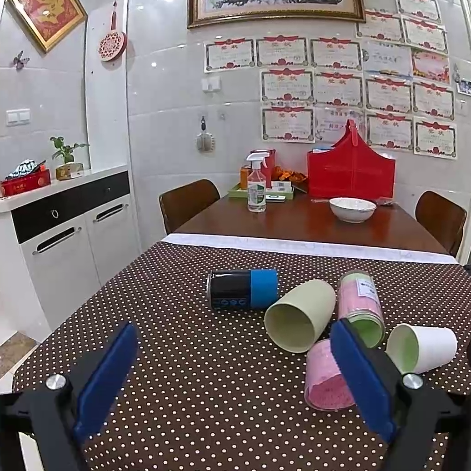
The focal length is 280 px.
From the camera's view, would pushing the white cup at pixel x=418, y=350 on its left side make it slide toward the beige cup at pixel x=307, y=303?
Answer: no
Which way, left or right in the camera's view, would the beige cup at pixel x=307, y=303 move if kicked on the side turned away from the white cup at pixel x=418, y=350?
Answer: right
If I poke the pink cup at pixel x=327, y=391 on its right side, will it slide toward the centre of the photo?
Answer: yes
